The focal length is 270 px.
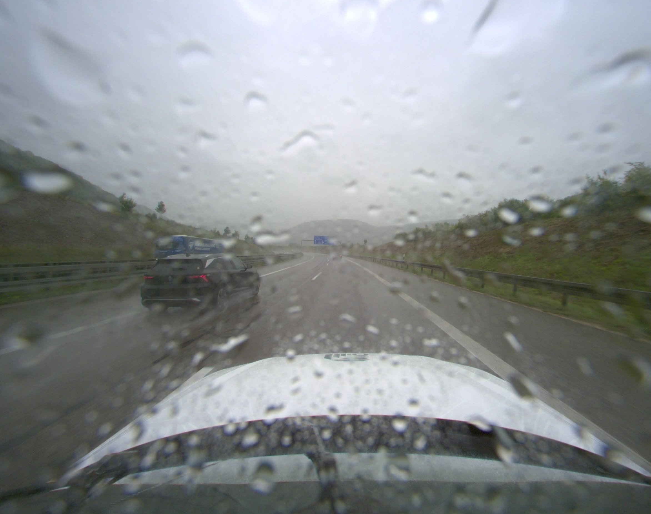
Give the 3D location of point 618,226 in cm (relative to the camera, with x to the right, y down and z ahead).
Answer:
(1306, -135, 1110)

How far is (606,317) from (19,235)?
51.3 m

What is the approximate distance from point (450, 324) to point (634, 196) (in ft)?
48.0

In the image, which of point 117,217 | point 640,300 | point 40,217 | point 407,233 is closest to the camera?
point 640,300

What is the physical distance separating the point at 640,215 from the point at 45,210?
68.2 meters

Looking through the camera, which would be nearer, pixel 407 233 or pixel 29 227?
pixel 29 227

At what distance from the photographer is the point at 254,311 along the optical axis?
715 centimetres

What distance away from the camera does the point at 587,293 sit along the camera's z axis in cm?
580

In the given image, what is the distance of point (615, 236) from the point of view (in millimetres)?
10469

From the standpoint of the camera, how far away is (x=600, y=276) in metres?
8.86

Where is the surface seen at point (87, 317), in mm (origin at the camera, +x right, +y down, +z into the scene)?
(-4137, 1038, 5030)

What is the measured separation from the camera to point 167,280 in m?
5.43

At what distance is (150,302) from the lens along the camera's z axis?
5295 millimetres

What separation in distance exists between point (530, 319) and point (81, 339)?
8729 mm

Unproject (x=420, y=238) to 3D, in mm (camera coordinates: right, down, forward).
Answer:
(16576, -3220, 45713)

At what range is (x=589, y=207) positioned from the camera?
46.4 ft

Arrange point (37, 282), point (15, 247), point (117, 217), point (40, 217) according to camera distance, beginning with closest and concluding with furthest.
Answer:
point (37, 282)
point (15, 247)
point (40, 217)
point (117, 217)

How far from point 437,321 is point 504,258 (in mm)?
13262

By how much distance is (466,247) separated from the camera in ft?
75.8

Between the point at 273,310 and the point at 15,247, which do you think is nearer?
the point at 273,310

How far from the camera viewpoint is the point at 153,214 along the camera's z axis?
78.2m

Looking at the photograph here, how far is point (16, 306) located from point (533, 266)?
19865mm

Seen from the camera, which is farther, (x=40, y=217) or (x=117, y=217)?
(x=117, y=217)
